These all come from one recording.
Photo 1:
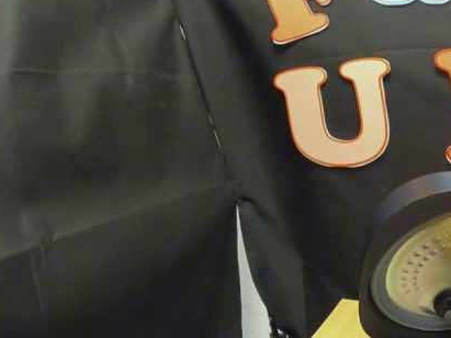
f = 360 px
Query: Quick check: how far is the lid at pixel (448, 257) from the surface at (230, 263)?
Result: 867 mm.
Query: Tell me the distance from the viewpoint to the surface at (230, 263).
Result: 1105 mm.
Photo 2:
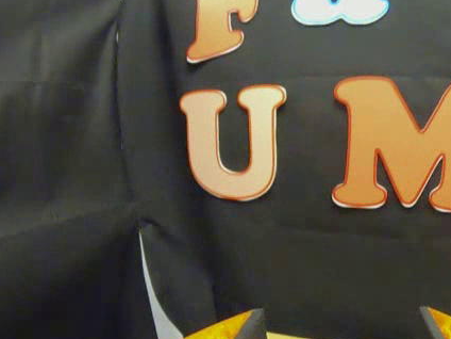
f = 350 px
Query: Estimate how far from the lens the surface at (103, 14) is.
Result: 1001 mm.
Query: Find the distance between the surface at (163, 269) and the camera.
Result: 1079 mm.
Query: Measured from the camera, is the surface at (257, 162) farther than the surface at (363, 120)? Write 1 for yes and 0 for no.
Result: 1
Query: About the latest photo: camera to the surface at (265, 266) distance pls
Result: 841 mm.
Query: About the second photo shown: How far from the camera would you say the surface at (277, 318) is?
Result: 856 mm.
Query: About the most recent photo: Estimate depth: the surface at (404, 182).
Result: 614 mm.
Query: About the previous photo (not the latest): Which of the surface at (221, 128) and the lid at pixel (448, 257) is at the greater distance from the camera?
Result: The surface at (221, 128).
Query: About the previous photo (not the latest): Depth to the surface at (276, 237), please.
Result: 1094 mm.
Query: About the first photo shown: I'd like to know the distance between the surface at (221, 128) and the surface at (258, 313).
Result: 745 mm.
